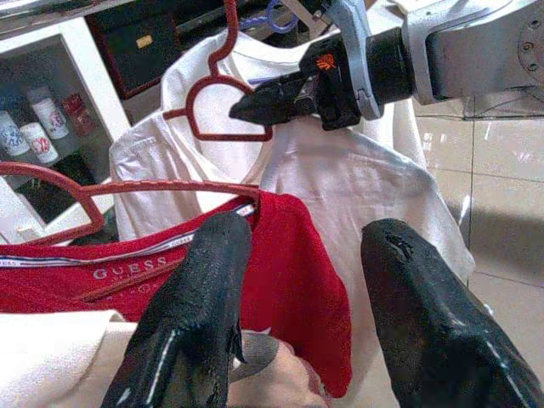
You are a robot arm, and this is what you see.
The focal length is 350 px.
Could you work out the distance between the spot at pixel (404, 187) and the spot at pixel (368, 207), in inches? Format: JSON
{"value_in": 1.4}
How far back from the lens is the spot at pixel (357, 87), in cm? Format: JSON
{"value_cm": 22.8}
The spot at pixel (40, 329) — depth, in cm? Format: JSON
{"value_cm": 13.0}
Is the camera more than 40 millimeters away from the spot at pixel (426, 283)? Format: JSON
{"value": true}
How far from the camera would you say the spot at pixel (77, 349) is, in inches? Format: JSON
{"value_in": 5.1}
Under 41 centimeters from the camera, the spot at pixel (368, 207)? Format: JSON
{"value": true}
